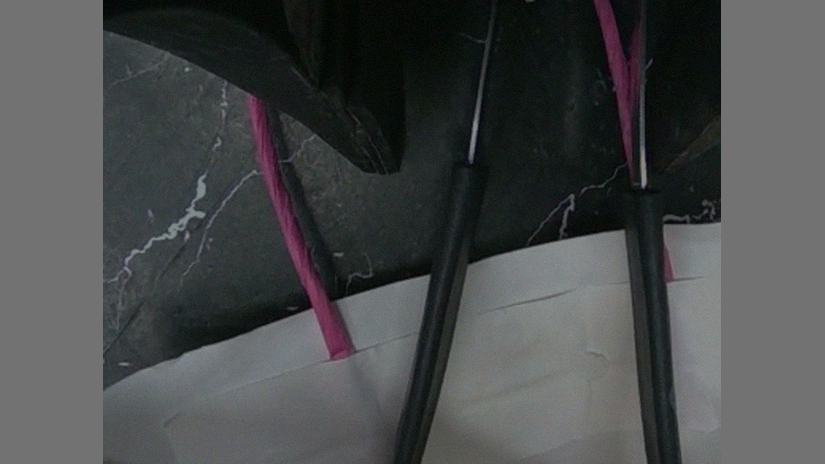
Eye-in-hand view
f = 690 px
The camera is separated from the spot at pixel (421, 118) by 15.4 centimeters.
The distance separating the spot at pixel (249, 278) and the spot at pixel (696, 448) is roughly 11.9 centimeters.
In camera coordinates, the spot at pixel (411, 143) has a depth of 15.5 centimeters.
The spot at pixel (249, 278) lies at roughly 16.1 centimeters from the camera.
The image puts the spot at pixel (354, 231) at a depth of 15.9 centimeters.
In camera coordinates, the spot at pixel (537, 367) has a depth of 16.4 centimeters.
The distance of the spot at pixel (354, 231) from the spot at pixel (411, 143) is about 2.4 centimeters.
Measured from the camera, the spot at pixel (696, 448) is 17.0 centimeters away.
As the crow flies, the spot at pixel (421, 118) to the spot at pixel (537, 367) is 6.5 centimeters.
